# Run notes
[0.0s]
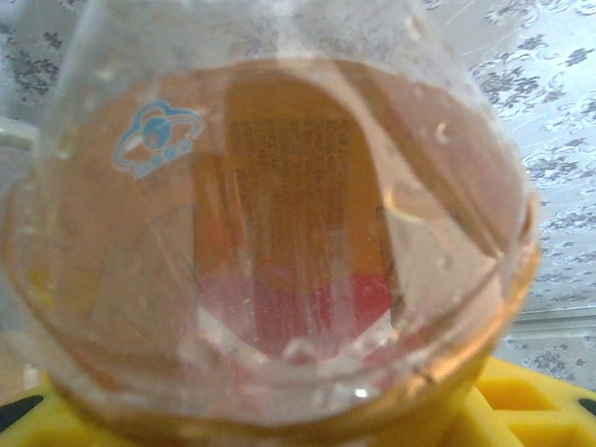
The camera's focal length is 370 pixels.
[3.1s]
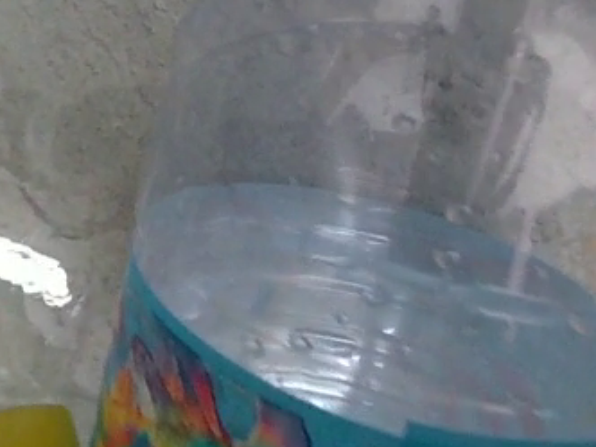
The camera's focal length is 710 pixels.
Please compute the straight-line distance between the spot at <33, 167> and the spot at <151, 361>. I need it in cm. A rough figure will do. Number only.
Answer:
6
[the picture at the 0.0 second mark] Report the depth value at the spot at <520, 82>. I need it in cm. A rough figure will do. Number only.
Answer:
25
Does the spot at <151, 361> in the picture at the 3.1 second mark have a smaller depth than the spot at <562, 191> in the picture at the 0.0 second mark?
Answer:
yes
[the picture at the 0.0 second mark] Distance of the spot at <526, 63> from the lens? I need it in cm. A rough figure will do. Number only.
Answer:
23
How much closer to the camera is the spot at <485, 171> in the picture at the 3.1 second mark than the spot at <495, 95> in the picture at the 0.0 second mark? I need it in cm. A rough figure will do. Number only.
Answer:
13
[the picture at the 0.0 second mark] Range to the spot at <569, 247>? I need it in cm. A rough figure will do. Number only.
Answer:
45
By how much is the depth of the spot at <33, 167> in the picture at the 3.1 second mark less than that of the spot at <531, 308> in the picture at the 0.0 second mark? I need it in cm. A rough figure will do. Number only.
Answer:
56
